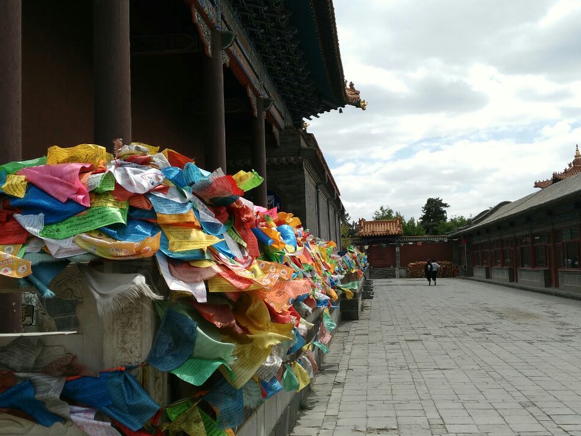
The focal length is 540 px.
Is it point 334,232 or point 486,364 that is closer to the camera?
point 486,364

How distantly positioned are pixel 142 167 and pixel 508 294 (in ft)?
65.6

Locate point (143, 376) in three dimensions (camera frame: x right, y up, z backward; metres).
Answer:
(-0.60, -0.65, -2.25)

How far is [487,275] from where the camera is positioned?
31.8 m

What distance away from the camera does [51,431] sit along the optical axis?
2.26m

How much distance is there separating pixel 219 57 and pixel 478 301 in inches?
499

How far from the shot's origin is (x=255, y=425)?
3.13 metres

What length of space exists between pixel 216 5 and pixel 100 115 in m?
3.90

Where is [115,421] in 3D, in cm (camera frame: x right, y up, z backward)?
(-68, -80, -218)

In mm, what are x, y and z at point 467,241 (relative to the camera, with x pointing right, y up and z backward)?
(12428, -1637, -37516)

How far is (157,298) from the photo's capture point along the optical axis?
85.5 inches

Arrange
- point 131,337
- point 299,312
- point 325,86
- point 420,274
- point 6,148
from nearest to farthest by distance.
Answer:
1. point 131,337
2. point 6,148
3. point 299,312
4. point 325,86
5. point 420,274

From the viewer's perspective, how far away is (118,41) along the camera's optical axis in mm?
4983

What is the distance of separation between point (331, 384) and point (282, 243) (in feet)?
9.60

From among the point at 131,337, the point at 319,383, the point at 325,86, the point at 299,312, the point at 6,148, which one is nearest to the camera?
the point at 131,337

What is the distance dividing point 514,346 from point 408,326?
3.21 metres

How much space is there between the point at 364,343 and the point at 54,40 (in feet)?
21.3

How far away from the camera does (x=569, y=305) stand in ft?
49.3

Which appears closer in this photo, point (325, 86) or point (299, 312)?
point (299, 312)

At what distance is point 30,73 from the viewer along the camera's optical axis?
22.2 feet

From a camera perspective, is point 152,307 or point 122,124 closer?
point 152,307

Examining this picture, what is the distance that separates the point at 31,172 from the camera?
2446 mm

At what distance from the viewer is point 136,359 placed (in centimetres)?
224
